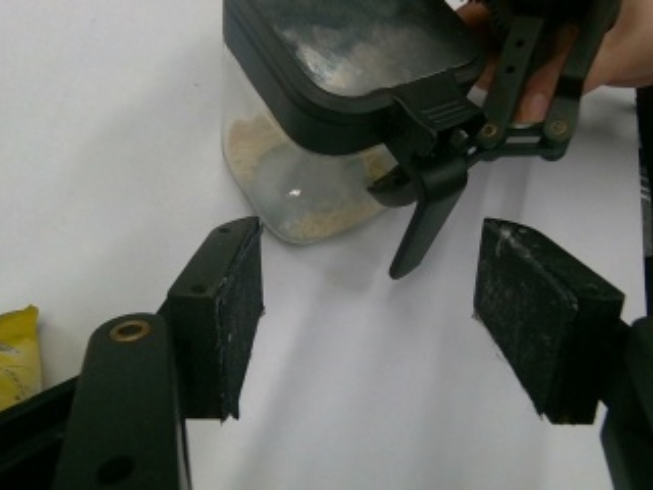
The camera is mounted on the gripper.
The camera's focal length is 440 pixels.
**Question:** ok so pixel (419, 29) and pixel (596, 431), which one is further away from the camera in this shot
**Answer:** pixel (596, 431)

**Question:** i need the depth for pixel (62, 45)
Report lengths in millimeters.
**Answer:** 227

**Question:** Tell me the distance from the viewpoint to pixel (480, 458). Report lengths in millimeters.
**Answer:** 172

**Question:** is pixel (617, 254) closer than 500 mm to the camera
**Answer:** Yes.

